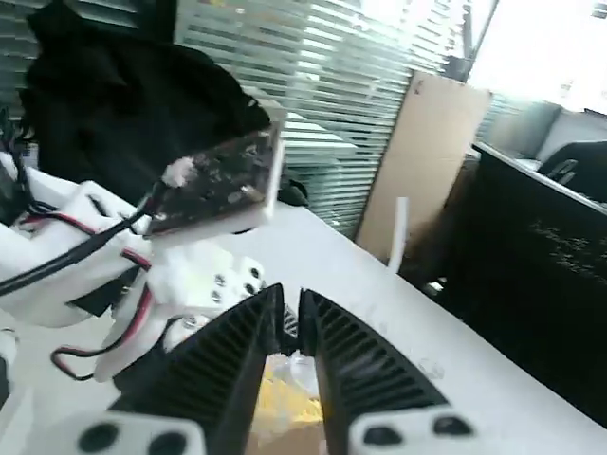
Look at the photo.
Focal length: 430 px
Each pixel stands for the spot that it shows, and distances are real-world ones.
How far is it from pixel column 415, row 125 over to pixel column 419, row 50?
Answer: 8.1 inches
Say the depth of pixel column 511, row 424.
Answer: 17.2 inches
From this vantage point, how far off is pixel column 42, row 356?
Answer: 13.7 inches
